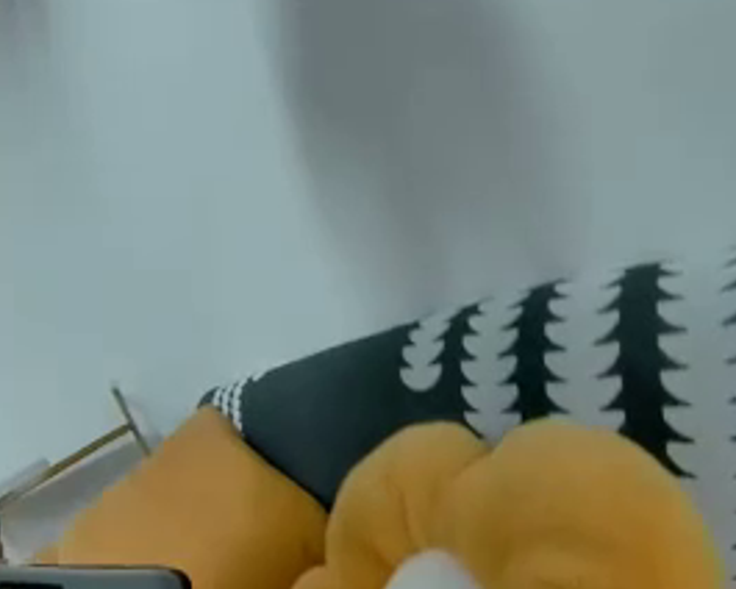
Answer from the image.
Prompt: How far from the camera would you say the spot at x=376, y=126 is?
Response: Approximately 15in.

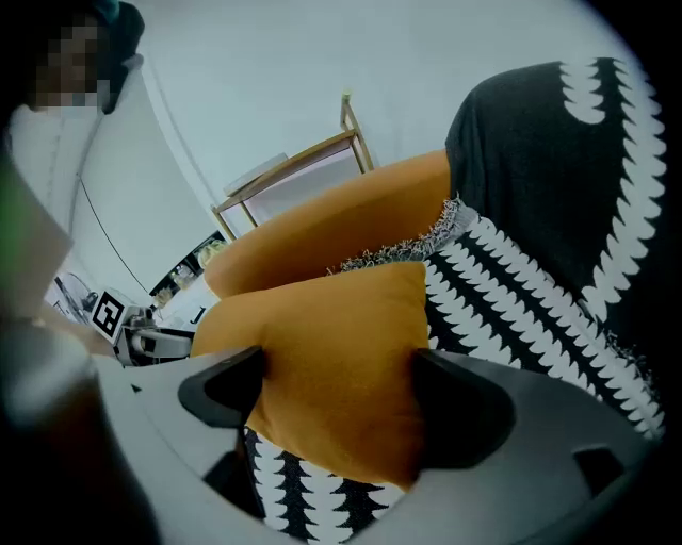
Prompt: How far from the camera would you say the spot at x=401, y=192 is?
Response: Approximately 9in.

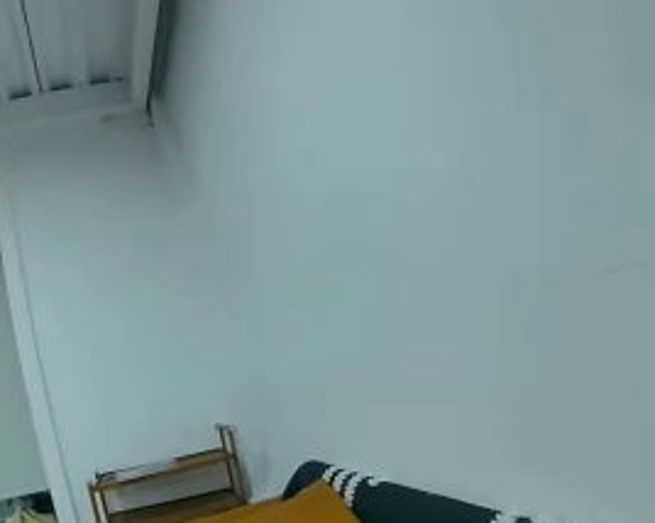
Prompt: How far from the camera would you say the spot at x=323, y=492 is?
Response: Approximately 39in.

